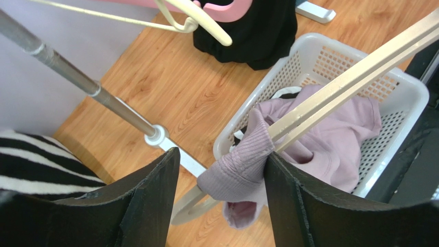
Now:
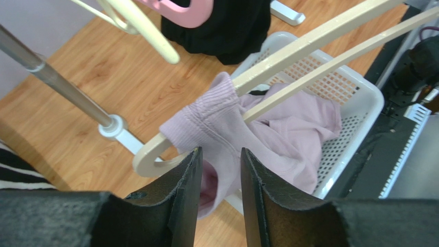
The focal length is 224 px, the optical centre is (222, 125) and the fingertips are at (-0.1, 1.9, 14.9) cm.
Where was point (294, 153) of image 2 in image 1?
[329, 153]
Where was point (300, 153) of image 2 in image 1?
[336, 153]
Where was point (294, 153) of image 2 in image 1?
[330, 153]
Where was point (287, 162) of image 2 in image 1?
[321, 163]
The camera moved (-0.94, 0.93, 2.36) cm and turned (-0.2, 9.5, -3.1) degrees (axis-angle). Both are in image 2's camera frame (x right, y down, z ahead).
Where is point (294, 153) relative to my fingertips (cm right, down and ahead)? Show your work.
In image 1: (329, 153)
Lens distortion: small
Corrected for the turn = (329, 153) rotated by (0.2, -9.5, 3.1) degrees = (285, 155)
Disparity in x = 285 - 294 = -9 px, too small to triangulate
Depth: about 36.7 cm
Right of the camera = (x - centre x) * depth / focal length = (294 - 222) * 36.7 / 224 = 11.8 cm
Down from the camera = (y - centre y) * depth / focal length = (153 - 125) * 36.7 / 224 = 4.6 cm
Offset = (right, down, depth) - fingertips = (11.8, 4.6, 36.7) - (-0.1, 1.9, 14.9) = (11.9, 2.7, 21.8) cm
Would the fingertips close on that exact spot? no
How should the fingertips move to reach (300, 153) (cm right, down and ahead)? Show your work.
In image 1: (336, 153)
Lens distortion: small
Corrected for the turn = (336, 153) rotated by (0.2, -9.5, 3.1) degrees = (291, 155)
Disparity in x = 291 - 300 = -9 px, too small to triangulate
Depth: about 37.4 cm
Right of the camera = (x - centre x) * depth / focal length = (300 - 222) * 37.4 / 224 = 13.0 cm
Down from the camera = (y - centre y) * depth / focal length = (153 - 125) * 37.4 / 224 = 4.7 cm
Offset = (right, down, depth) - fingertips = (13.0, 4.7, 37.4) - (-0.1, 1.9, 14.9) = (13.1, 2.8, 22.5) cm
Would the fingertips close on that exact spot? no
